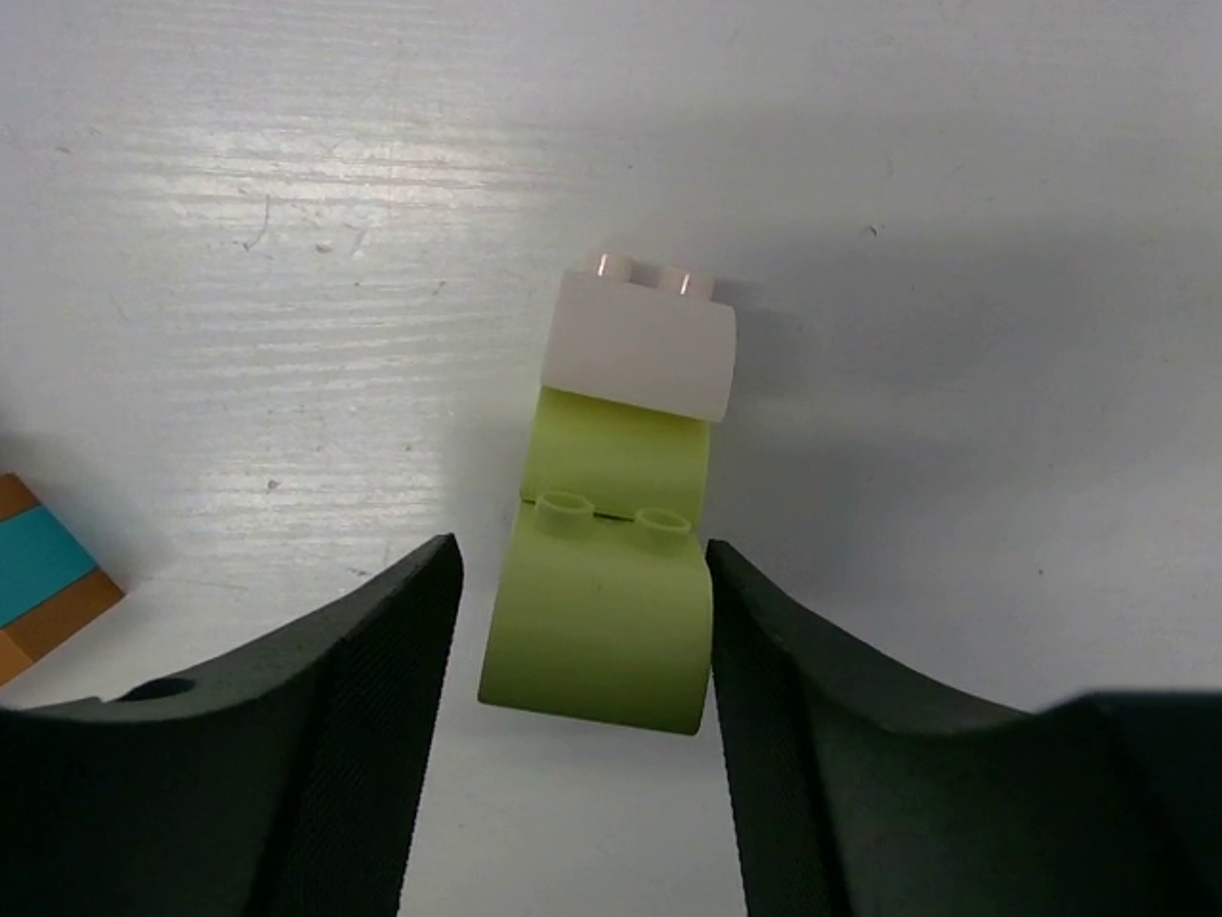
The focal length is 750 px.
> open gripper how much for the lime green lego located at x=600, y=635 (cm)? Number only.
3.2
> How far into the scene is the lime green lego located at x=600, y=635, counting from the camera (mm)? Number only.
109
